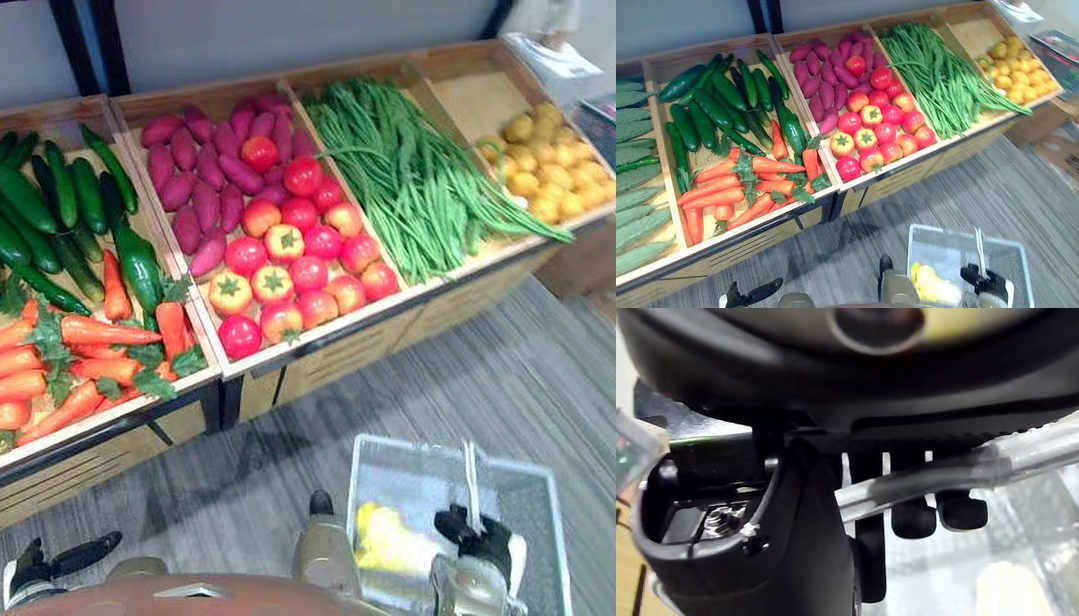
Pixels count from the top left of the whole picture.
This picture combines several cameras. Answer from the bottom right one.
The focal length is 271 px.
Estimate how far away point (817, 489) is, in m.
0.067
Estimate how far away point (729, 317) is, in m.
0.040
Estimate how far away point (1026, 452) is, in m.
0.102
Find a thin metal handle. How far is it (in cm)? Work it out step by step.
Position in the image: (1015, 464)
Edges: (986, 444), (998, 485)
Size in pixels = √((998 - 986)² + (485 - 444)²) = 43 px
Physical size ≈ 1.6 cm
Distance = focal length · physical size / size in pixels = 271 · 1.6 / 43 = 10.1 cm
